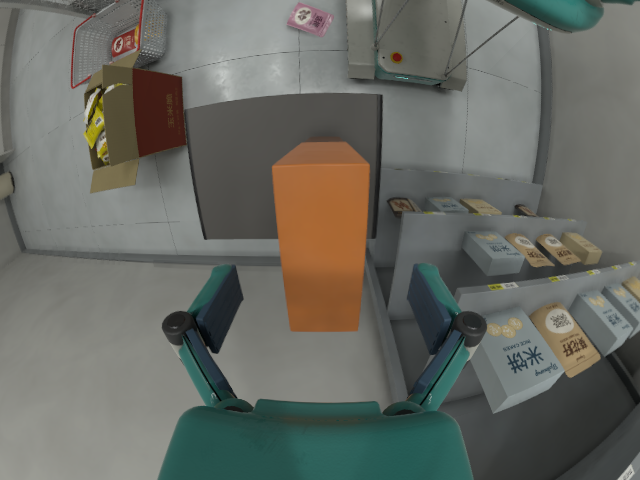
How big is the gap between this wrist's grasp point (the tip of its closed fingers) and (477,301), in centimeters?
35.4

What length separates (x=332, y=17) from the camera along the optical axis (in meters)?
0.777

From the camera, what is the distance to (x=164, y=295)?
3.313 feet

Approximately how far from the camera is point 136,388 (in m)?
0.556

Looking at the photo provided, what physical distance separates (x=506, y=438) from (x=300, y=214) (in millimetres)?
785

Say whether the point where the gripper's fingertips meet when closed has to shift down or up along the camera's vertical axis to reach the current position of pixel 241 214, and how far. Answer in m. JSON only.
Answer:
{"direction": "up", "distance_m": 0.078}

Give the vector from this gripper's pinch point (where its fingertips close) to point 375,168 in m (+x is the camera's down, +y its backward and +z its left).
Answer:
(-0.163, -0.326, -0.106)

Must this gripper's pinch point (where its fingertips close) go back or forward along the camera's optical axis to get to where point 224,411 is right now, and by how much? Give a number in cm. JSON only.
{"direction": "back", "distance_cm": 8.7}

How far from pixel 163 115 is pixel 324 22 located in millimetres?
807

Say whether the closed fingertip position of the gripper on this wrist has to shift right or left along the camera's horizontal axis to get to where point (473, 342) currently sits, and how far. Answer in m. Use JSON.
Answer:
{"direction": "right", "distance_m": 0.058}

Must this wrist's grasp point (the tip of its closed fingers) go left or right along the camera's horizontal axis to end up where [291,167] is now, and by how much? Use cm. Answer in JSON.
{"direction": "left", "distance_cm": 1.8}

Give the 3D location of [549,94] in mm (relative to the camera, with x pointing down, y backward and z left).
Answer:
(-790, -757, -1247)

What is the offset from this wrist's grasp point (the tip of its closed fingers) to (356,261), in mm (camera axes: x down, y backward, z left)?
(-10, -24, -21)

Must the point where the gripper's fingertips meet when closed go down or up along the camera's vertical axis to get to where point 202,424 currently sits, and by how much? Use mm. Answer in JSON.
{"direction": "down", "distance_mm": 19}

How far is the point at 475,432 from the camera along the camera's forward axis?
422 mm

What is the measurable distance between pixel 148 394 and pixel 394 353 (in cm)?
80.1

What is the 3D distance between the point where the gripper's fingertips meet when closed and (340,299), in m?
0.045

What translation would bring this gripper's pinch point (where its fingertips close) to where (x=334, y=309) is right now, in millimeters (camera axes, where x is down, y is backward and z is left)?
(28, -44, -8)

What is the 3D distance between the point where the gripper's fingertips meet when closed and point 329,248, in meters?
0.028

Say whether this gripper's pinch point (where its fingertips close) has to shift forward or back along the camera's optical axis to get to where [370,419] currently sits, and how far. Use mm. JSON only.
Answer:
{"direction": "back", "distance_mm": 88}
